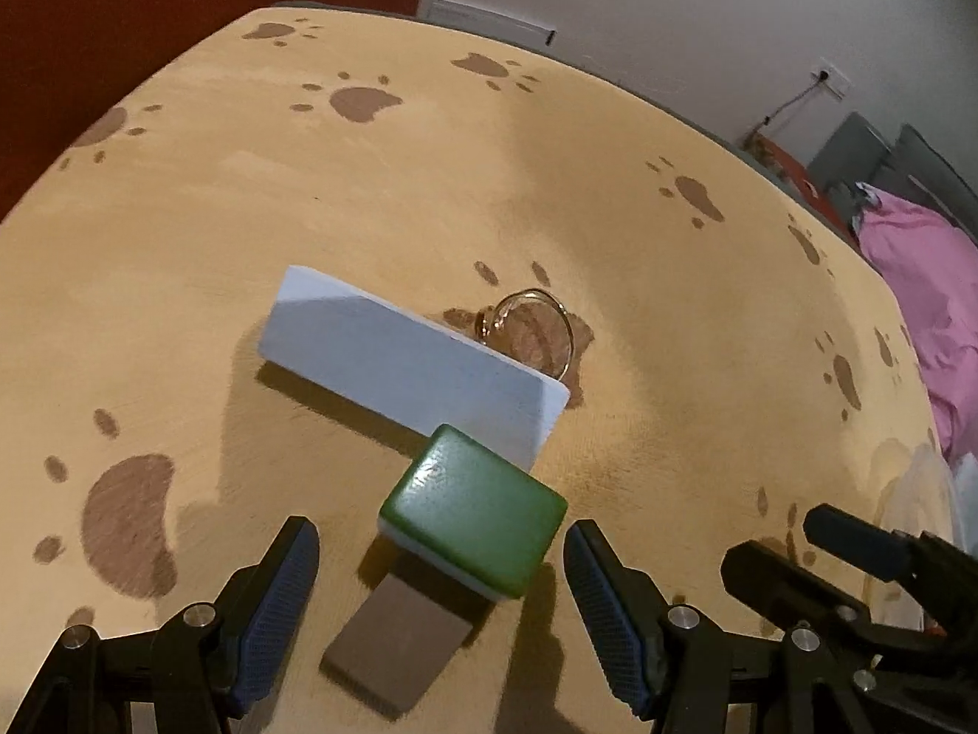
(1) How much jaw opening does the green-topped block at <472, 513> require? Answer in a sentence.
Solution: The width of the green-topped block at <472, 513> is 38 mm.
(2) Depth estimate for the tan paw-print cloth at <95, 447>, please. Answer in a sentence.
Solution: The tan paw-print cloth at <95, 447> lies at roughly 115 mm from the camera.
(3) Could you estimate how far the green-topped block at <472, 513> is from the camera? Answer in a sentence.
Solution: In camera coordinates, the green-topped block at <472, 513> has a depth of 102 mm.
